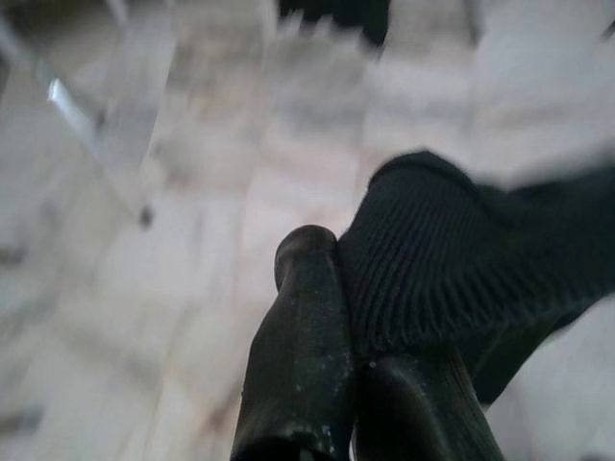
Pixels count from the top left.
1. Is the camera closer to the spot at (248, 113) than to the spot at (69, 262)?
No.
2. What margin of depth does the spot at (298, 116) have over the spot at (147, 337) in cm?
23.8 centimetres.
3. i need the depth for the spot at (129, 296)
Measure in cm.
83.7 centimetres.
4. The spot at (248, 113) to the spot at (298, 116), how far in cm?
14.0 centimetres.
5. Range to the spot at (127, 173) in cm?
99.0 centimetres.
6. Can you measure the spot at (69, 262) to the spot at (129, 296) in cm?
17.8 centimetres.
